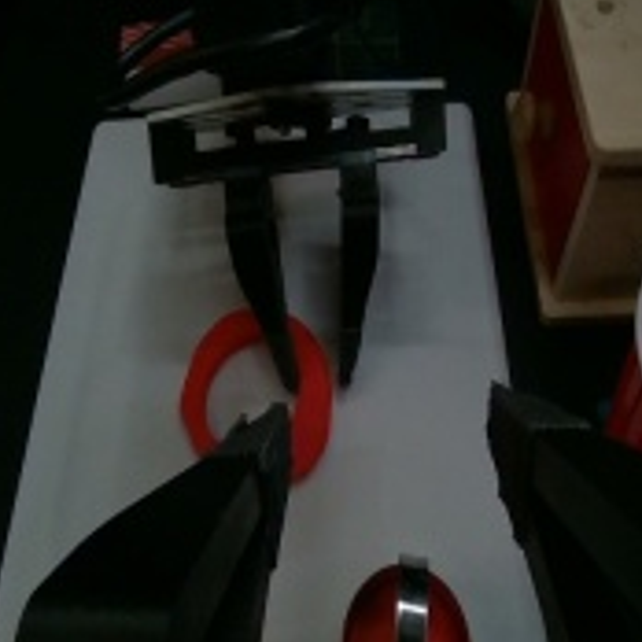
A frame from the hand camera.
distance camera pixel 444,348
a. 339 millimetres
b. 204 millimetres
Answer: a
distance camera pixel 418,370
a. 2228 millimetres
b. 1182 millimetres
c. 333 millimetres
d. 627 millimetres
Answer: c
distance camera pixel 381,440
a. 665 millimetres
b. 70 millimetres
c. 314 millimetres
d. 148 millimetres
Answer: c
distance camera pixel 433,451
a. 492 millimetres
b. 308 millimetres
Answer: b
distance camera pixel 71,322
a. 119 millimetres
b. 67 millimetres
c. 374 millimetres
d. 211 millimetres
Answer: c
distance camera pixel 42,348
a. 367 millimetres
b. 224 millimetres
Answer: a
